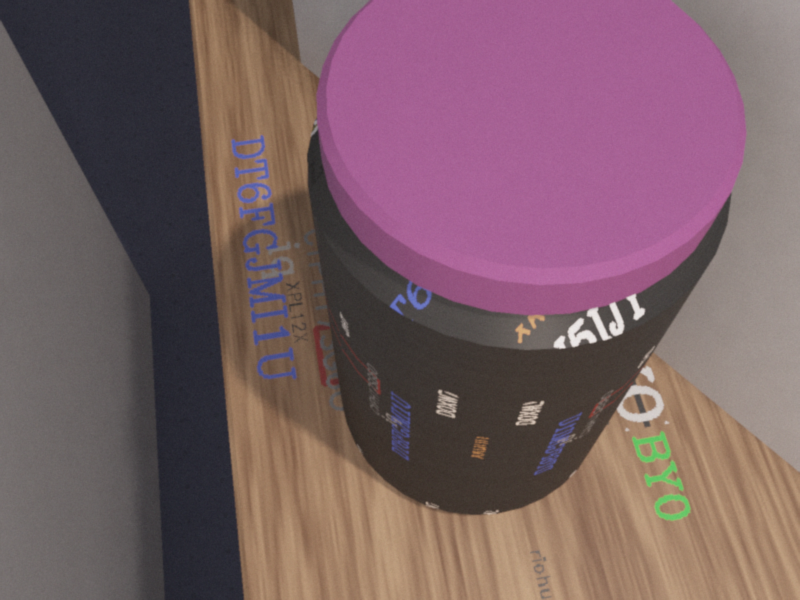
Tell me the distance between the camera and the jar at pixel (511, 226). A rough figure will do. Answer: 142 mm
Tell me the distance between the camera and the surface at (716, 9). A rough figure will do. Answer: 184 mm
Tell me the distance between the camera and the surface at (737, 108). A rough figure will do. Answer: 155 mm
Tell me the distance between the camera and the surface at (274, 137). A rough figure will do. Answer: 337 mm
